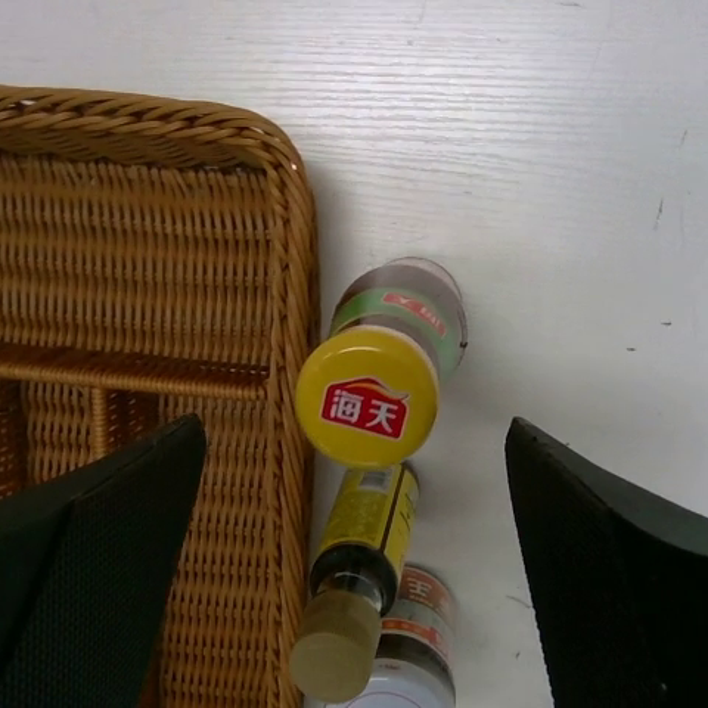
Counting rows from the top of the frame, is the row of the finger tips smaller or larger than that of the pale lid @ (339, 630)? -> Smaller
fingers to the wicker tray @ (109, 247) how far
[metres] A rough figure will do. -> Around 0.24 metres
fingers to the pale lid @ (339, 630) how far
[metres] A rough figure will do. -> Around 0.08 metres
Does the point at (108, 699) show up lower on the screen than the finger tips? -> Yes
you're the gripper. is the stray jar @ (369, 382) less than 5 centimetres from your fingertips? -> Yes
